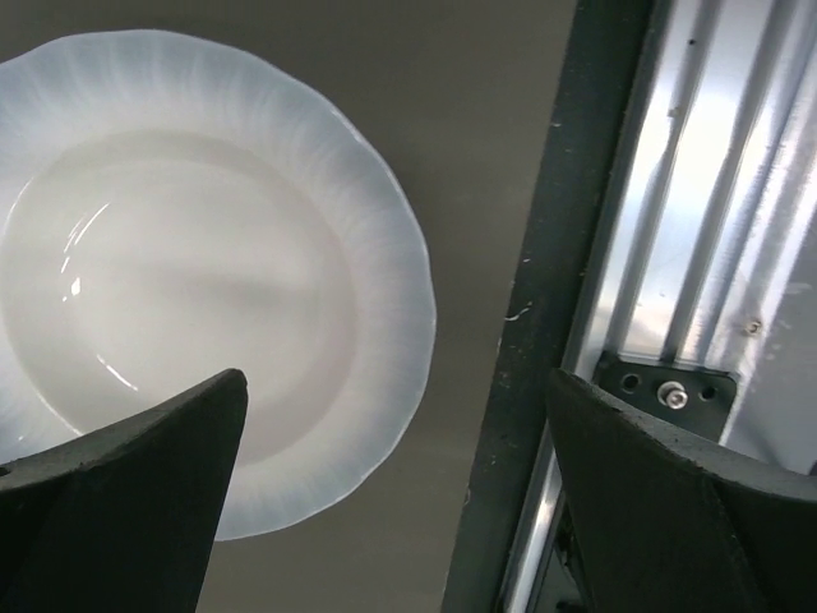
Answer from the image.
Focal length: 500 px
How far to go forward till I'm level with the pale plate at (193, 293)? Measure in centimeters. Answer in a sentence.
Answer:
Ignoring sideways offset, the pale plate at (193, 293) is ahead of the fingertips along the gripper's axis by 7.1 cm.
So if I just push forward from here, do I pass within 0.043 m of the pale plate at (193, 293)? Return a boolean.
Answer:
false
